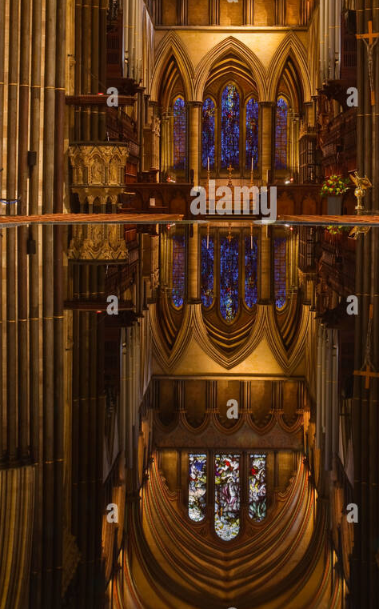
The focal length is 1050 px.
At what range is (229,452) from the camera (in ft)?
9.45

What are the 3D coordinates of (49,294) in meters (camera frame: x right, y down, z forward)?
(-0.93, -0.07, 7.03)

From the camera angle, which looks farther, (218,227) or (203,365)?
(218,227)

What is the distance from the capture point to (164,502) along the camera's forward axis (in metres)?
2.39

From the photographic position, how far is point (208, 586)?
1835 mm

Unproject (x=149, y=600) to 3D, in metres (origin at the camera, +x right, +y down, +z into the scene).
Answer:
(-0.06, 0.49, 1.77)

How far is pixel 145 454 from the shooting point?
289cm

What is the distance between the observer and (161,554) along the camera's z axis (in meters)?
2.00

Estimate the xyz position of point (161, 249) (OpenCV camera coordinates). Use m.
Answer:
(-0.36, -0.73, 13.95)

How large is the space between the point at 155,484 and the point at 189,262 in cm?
922

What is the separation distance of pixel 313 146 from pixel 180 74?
884 centimetres

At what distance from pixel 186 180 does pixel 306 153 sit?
6183mm

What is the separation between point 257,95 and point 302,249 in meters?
35.4

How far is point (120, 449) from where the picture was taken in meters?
2.94

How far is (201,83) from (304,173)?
21.2 feet

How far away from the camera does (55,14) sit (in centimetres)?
1984

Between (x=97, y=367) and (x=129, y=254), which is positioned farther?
(x=129, y=254)

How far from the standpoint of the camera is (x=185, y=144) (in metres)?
48.9

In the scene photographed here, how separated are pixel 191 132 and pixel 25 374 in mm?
44592

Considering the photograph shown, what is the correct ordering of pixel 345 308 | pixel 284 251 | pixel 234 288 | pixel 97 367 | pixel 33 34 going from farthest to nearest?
1. pixel 33 34
2. pixel 284 251
3. pixel 234 288
4. pixel 345 308
5. pixel 97 367

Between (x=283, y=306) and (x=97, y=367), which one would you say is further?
(x=283, y=306)

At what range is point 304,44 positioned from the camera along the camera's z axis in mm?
46781

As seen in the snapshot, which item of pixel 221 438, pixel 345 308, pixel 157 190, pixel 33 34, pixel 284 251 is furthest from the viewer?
pixel 157 190
